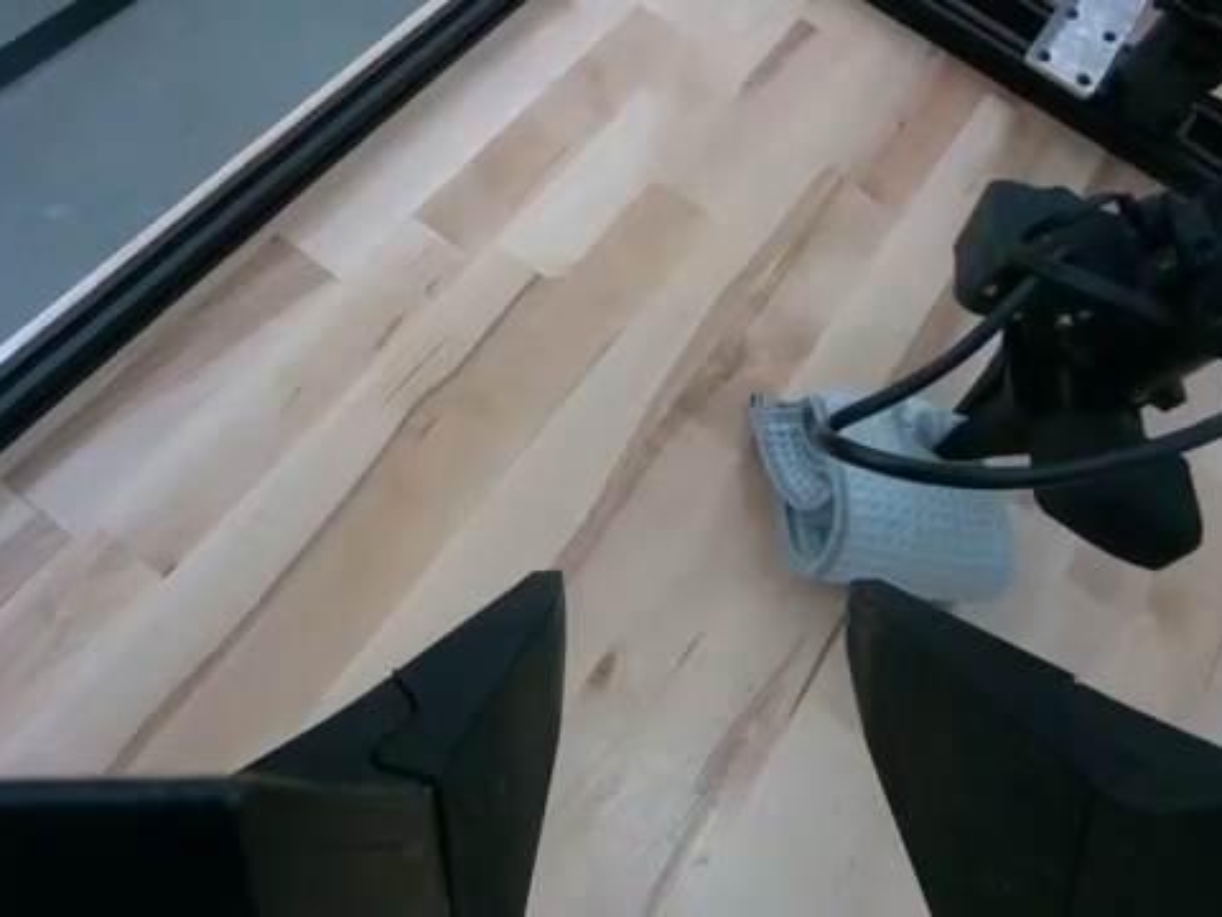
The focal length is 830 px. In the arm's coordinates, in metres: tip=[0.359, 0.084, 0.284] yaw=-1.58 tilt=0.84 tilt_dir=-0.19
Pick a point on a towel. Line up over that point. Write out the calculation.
Towel: at (882, 513)
Where the gripper would land: (535, 799)
Gap right in the picture ≈ 0.141 m
Gap up in the picture ≈ 0.115 m
Picture right, in the arm's axes = (cos(yaw), sin(yaw)) = (cos(-1.58), sin(-1.58)) = (-0.009, -1.000)
Picture up, in the arm's axes = (-sin(yaw), cos(yaw)) = (1.000, -0.009)
Move = gap right × picture right + gap up × picture up = 0.141 × (-0.009, -1.000) + 0.115 × (1.000, -0.009) = (0.114, -0.142) m
Target = tip + move = (0.359, 0.084) + (0.114, -0.142) = (0.473, -0.058) m
Length of the move = √(0.114² + (-0.142)²) = 0.182 m
Already lined up (within 0.02 m)? 0.182 ≥ 0.02, so no
